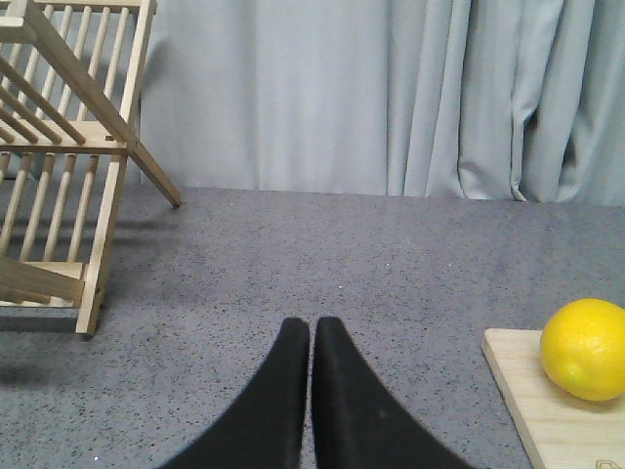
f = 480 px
> Compute the lateral displacement of the wooden drying rack at (37, 127) from the center of the fingertips. I need it in metres. Count left as positive.
0.239
> How far does the hand have to reach forward to get level with the wooden drying rack at (37, 127)? I need it in metres.
0.336
